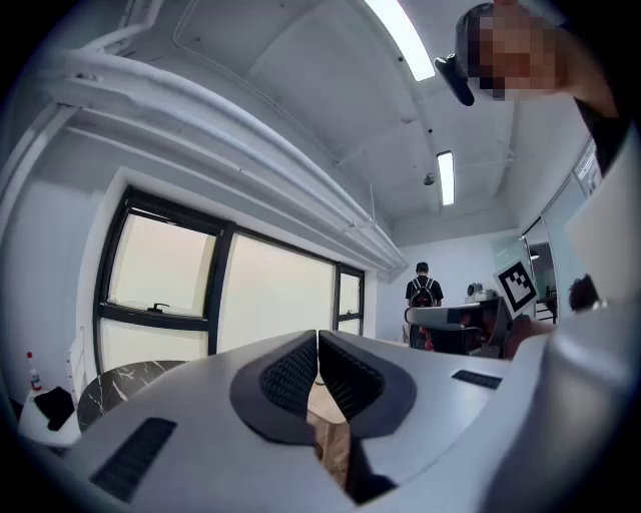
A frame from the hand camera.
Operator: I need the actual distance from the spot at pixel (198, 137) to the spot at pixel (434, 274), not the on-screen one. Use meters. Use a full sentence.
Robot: Measured point to point, the spot at pixel (198, 137) and the spot at pixel (434, 274) are 4.217 meters apart.
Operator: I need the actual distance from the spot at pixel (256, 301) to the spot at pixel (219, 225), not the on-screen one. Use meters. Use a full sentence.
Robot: Measured point to point, the spot at pixel (256, 301) and the spot at pixel (219, 225) are 0.784 meters apart.
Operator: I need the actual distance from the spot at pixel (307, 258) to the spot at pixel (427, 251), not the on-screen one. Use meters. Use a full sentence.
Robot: Measured point to point, the spot at pixel (307, 258) and the spot at pixel (427, 251) are 3.008 meters apart.
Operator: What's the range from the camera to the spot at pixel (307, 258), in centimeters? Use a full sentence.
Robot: The camera is separated from the spot at pixel (307, 258) by 200.6 centimeters.
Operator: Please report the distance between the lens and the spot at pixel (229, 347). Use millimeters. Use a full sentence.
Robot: The distance between the lens and the spot at pixel (229, 347) is 1124 millimeters.
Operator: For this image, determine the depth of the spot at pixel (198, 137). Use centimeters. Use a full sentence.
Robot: The camera is separated from the spot at pixel (198, 137) by 57.9 centimeters.
